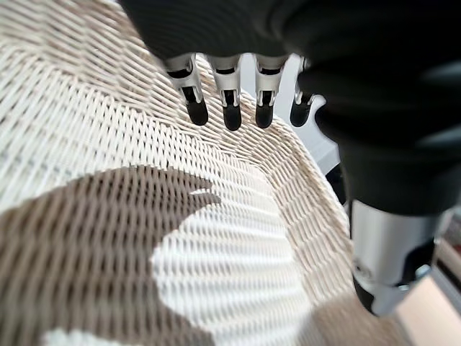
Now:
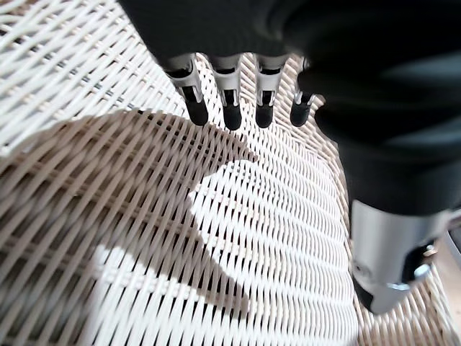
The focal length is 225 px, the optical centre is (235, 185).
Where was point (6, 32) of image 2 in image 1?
out of view
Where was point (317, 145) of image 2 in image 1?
[246, 153]
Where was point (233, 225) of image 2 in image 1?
[176, 255]
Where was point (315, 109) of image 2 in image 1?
hidden
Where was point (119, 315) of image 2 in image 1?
out of view
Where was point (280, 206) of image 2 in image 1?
[221, 220]
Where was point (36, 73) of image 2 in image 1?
out of view
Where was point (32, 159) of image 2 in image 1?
out of view
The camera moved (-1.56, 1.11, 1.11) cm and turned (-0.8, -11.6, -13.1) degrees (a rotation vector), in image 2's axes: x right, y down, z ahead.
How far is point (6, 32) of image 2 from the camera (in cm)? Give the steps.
Match in image 1: out of view, so can't triangulate
Depth by eye ≈ 9.7 cm
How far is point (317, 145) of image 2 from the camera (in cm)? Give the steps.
Match in image 1: (246, 153)
Lens distortion: small
Corrected for the turn = (246, 153) rotated by (0.8, 11.6, 13.1) degrees = (300, 157)
Parallax in x = 300 - 317 = -17 px
Pixels from centre = 300 - 235 = 65 px
Depth = (focal length * move right - pixels from centre * move ahead) / parallax = (225 * (-1.56) - 65 * 1.11) / (-17) = (-351 - 72.15) / (-17) = -423.15 / (-17) = 24.9 cm
